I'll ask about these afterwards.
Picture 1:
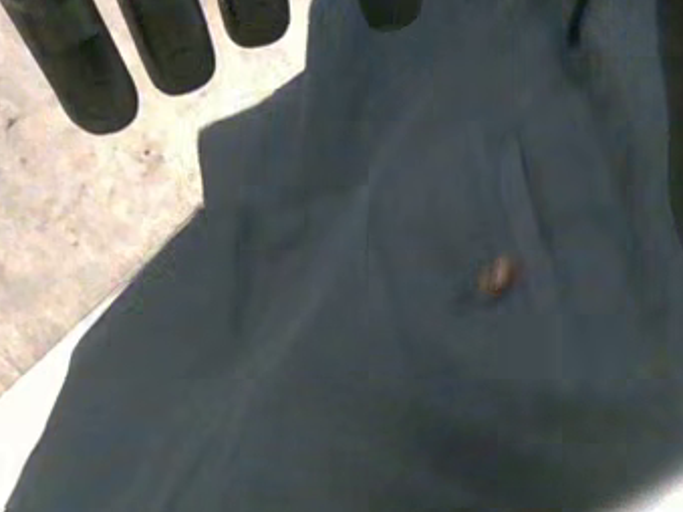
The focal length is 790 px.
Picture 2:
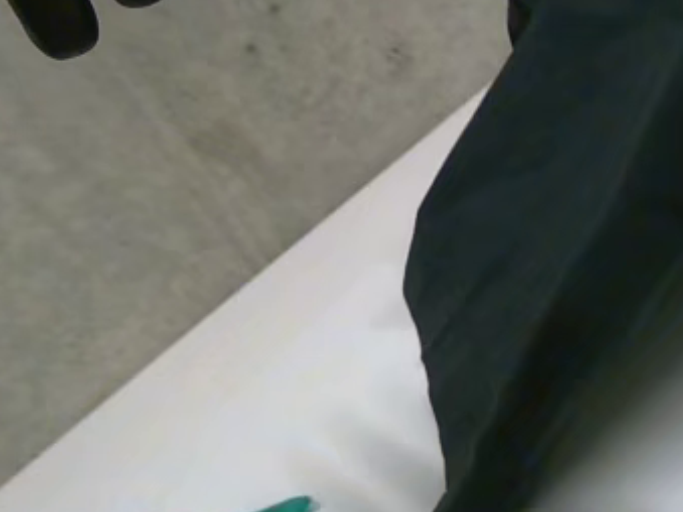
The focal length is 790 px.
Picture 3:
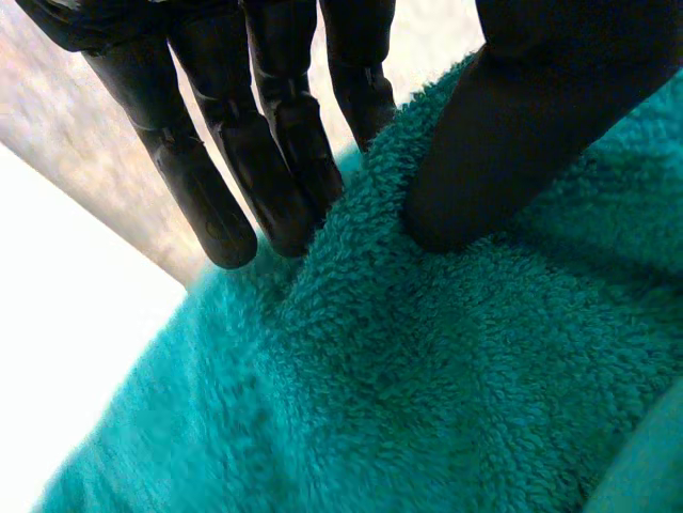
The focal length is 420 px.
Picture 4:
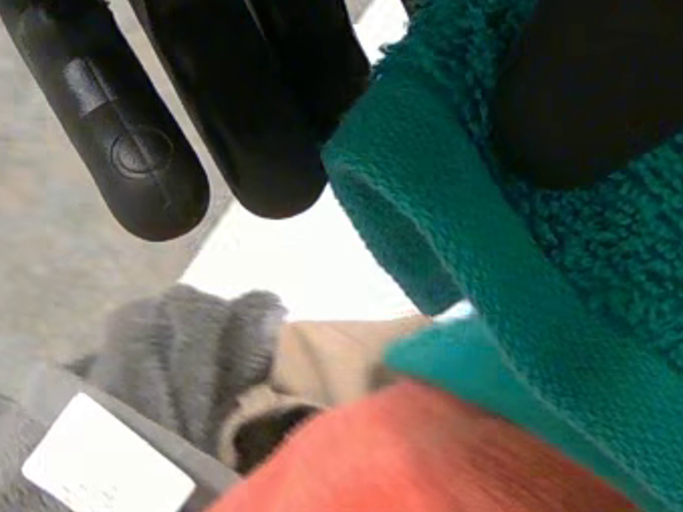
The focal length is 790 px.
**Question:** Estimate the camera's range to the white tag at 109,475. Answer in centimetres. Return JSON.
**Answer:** {"value_cm": 23.8}

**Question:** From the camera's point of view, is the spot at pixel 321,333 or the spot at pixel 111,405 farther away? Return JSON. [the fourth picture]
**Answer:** {"value": "spot at pixel 321,333"}

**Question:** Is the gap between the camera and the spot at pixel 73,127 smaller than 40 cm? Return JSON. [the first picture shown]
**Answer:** {"value": false}

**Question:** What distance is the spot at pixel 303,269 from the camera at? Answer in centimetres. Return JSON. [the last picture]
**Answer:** {"value_cm": 45.5}

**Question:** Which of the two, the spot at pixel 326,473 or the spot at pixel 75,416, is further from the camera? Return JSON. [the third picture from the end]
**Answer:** {"value": "spot at pixel 75,416"}

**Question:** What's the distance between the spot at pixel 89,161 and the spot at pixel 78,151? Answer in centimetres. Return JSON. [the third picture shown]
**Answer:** {"value_cm": 1.5}

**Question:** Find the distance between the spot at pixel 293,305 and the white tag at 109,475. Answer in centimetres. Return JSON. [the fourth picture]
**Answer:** {"value_cm": 21.3}

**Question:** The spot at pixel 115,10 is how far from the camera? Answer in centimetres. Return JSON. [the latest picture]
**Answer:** {"value_cm": 58.7}

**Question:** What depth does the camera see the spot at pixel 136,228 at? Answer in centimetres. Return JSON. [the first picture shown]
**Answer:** {"value_cm": 72.5}

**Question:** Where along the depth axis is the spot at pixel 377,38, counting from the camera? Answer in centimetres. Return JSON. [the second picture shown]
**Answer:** {"value_cm": 69.5}

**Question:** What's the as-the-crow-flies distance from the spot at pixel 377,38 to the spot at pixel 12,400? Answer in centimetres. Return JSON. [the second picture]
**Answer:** {"value_cm": 41.8}

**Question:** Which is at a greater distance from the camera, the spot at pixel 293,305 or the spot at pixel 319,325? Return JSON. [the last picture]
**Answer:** {"value": "spot at pixel 293,305"}

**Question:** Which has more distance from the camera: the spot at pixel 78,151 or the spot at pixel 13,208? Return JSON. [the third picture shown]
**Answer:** {"value": "spot at pixel 78,151"}

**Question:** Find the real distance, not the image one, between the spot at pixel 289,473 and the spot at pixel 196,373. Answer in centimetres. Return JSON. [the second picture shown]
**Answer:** {"value_cm": 20.1}

